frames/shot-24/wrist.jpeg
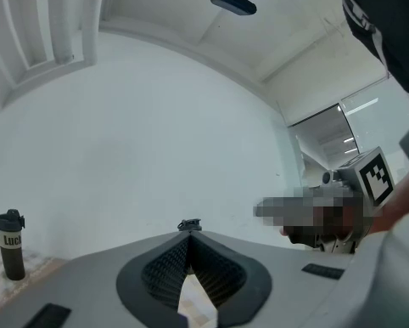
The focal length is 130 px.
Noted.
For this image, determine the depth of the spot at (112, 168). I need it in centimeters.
Maybe 52.8 centimetres.
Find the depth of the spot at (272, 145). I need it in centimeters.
It's about 148.5 centimetres away.
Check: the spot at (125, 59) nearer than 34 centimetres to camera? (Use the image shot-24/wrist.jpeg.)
no
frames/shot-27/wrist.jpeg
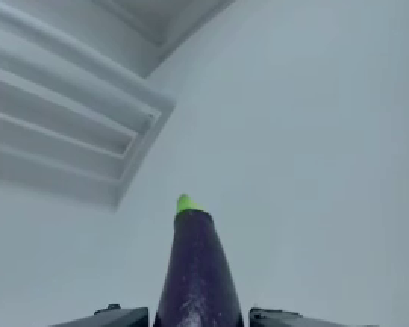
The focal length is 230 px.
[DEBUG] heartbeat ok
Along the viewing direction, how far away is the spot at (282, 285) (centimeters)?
It's roughly 51.1 centimetres from the lens.
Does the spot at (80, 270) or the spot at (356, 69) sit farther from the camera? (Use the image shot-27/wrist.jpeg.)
The spot at (80, 270) is the more distant one.
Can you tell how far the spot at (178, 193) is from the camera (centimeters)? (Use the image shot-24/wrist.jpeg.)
Depth: 68.5 centimetres.
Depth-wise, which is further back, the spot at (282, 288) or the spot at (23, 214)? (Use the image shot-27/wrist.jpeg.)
Looks like the spot at (23, 214).
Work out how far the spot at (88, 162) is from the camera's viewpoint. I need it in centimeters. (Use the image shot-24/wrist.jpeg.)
The spot at (88, 162) sits about 46.4 centimetres away.
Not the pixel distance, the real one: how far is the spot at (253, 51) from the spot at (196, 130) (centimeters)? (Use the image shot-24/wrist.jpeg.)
That's roughly 235.1 centimetres.
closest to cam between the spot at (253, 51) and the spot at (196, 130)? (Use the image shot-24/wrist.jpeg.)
The spot at (196, 130), by the look of it.
